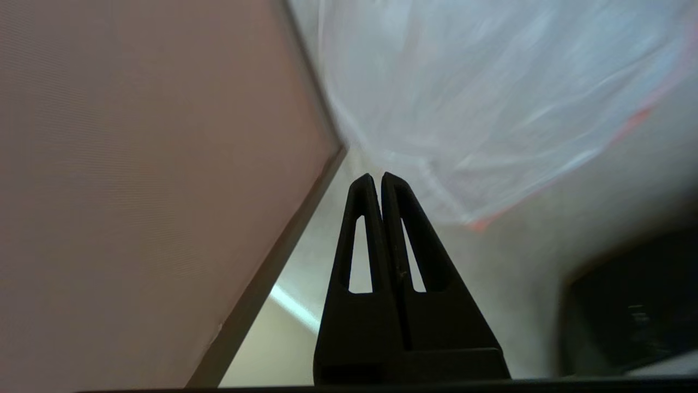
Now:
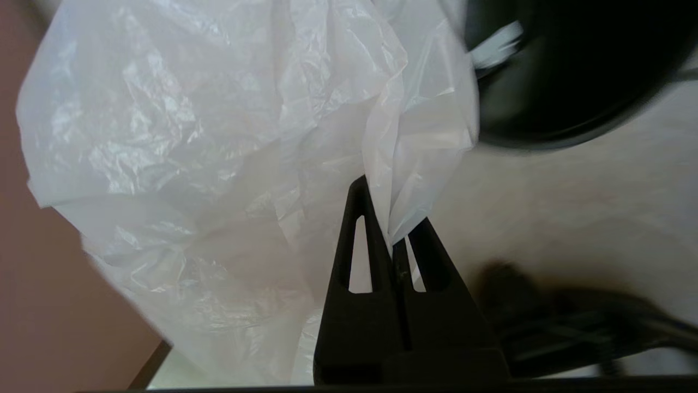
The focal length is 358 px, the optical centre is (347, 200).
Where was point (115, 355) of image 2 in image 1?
[262, 185]
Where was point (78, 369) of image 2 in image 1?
[228, 184]
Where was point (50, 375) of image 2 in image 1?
[203, 179]
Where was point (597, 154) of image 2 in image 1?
out of view
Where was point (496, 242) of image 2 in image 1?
out of view
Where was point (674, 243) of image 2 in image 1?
out of view
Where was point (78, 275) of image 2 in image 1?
[224, 71]
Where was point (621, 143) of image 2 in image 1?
out of view
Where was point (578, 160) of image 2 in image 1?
out of view
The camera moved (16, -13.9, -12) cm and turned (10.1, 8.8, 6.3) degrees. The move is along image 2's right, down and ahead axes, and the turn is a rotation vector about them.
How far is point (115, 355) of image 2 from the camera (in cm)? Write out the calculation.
Match in image 1: (262, 185)
Lens distortion: small
Without the rotation = (262, 185) rotated by (-10.1, -8.8, -6.3) degrees = (202, 262)
Shift in y = 262 - 355 = -93 px
Pixels from centre = 262 - 200 = 62 px
Depth = (focal length * move down - pixels from centre * move ahead) / shift = (358 * (-13.9) - 62 * (-12)) / (-93) = (-4976.2 - (-744)) / (-93) = -4232.2 / (-93) = 45.5 cm
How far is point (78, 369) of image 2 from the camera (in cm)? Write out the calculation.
Match in image 1: (228, 184)
Lens distortion: small
Without the rotation = (228, 184) rotated by (-10.1, -8.8, -6.3) degrees = (164, 266)
Shift in y = 266 - 369 = -103 px
Pixels from centre = 266 - 200 = 66 px
Depth = (focal length * move down - pixels from centre * move ahead) / shift = (358 * (-13.9) - 66 * (-12)) / (-103) = (-4976.2 - (-792)) / (-103) = -4184.2 / (-103) = 40.6 cm
